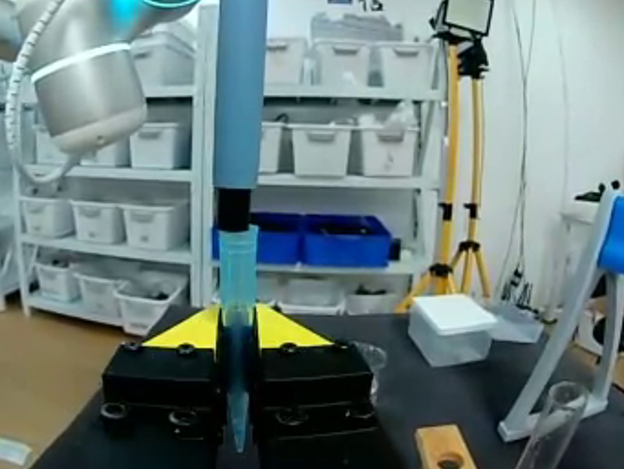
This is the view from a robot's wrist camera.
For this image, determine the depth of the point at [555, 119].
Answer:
Around 90.7 in
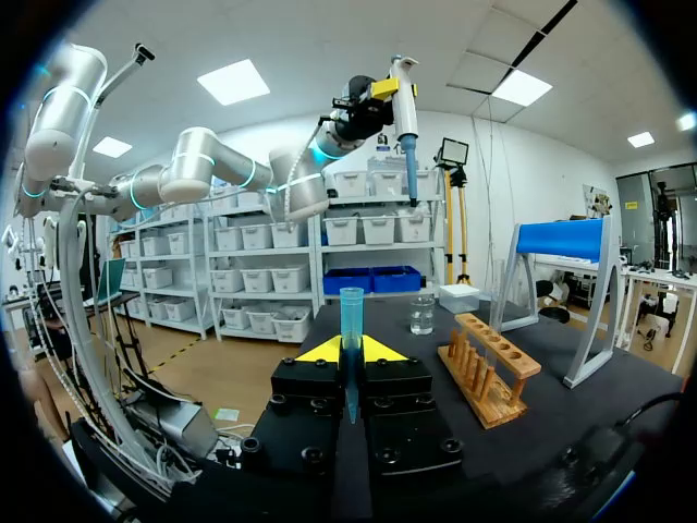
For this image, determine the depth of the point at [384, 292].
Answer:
Around 76.1 in
